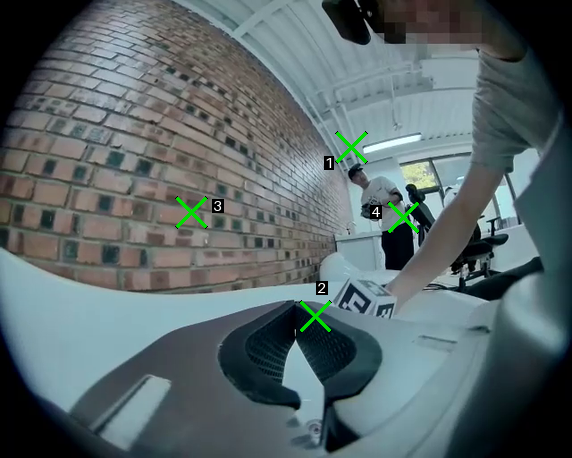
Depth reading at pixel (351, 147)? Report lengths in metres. ~2.24 m.
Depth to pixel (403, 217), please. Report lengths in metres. ~1.00 m.
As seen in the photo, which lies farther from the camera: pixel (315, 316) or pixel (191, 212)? Pixel (191, 212).
